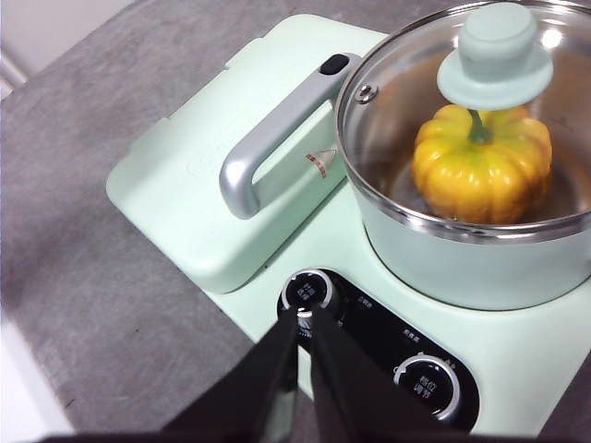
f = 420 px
The straight-line distance between the pumpkin at 482,164 and point 215,156 is 19.4 cm.
The z-distance from the camera to the pumpkin at 482,164 is 23.8 cm.
Point 302,189 is at a depth of 29.4 cm.
Depth comparison of point 224,399 and point 269,274: the farther is point 269,274.
The Euclidean distance from point 204,29 to point 302,189 measures 45.7 cm.
